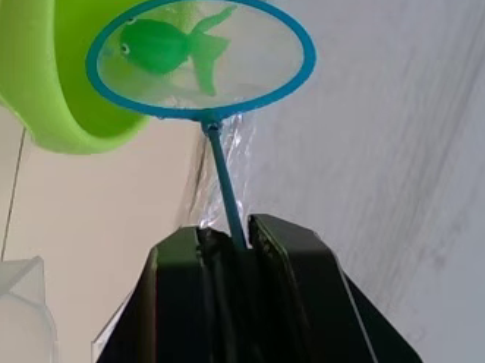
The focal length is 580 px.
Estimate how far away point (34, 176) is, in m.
0.342
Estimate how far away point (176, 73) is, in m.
0.184
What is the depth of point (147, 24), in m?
0.187
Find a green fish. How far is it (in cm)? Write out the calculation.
Location: (153, 44)
Edges: (127, 26), (223, 51)
Size in pixels = sqrt((223 - 127)^2 + (51 - 26)^2) = 99 px
Real size ≈ 3.2 cm
Distance from the camera = focal length * real size / size in pixels = 580 * 3.2 / 99 = 18.7 cm
